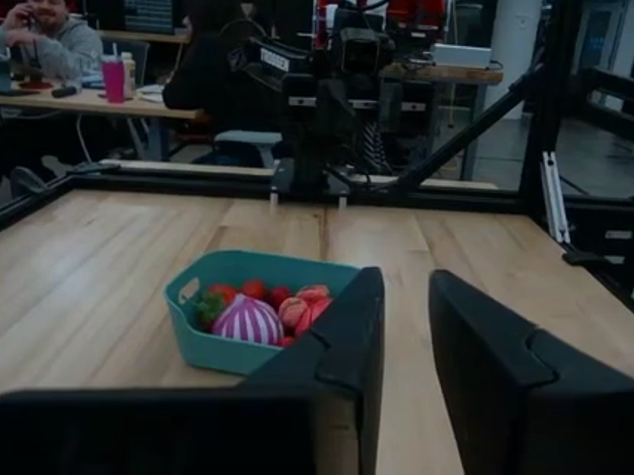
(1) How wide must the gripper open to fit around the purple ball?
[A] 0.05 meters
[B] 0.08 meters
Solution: [A]
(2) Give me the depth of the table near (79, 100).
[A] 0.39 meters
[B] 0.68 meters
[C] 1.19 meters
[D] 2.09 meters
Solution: [D]
